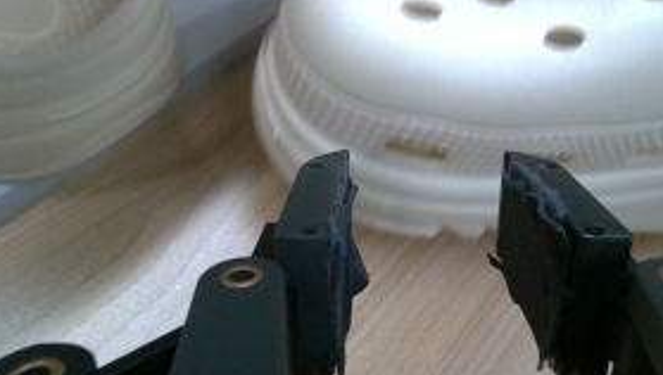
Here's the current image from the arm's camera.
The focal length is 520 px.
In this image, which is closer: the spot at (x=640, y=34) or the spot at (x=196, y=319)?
the spot at (x=196, y=319)
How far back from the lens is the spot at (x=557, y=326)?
2.7 inches
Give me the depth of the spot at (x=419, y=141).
6.0 inches
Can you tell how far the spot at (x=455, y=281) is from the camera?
7.4 inches
